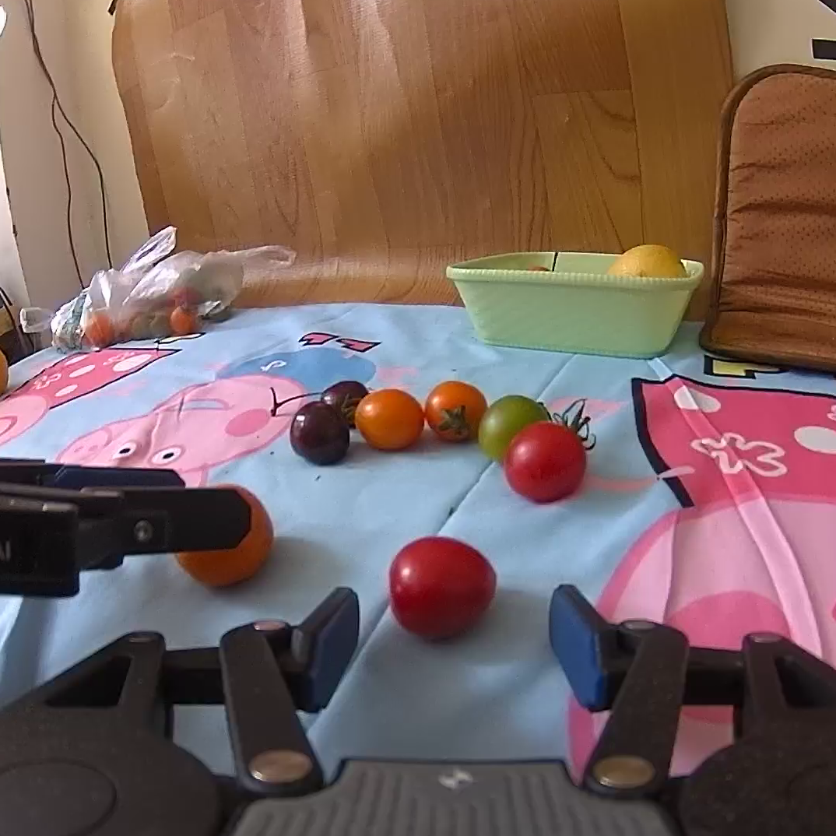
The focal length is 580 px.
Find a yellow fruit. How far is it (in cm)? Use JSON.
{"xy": [644, 260], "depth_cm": 39.9}
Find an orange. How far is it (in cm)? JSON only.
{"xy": [216, 569], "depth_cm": 18.2}
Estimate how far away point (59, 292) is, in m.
0.727
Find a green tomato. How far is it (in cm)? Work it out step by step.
Pixel: (506, 415)
Opposite edges: (480, 446), (533, 400)
Span in the image = √((533 - 480)² + (446 - 400)²) = 70 px
Actual span ≈ 2.9 cm
Distance = focal length · actual span / span in the image = 580 · 2.9 / 70 = 24.0 cm
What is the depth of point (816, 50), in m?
0.313
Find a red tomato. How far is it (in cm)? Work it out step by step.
Pixel: (441, 583)
Opposite edges: (391, 564), (484, 611)
Span in the image = √((484 - 391)² + (611 - 564)²) = 104 px
Actual span ≈ 2.9 cm
Distance = focal length · actual span / span in the image = 580 · 2.9 / 104 = 16.2 cm
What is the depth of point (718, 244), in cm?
43.3
